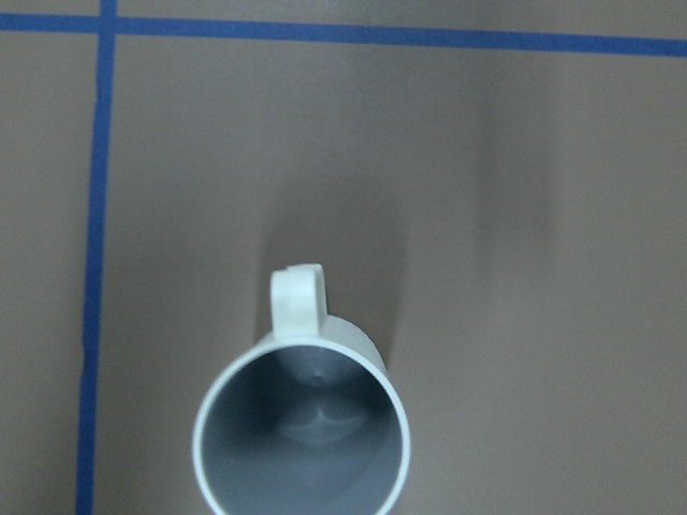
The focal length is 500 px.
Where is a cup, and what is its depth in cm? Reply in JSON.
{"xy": [302, 433], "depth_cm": 28.7}
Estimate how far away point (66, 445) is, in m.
0.288
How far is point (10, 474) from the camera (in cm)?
28.8
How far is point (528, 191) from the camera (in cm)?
28.8
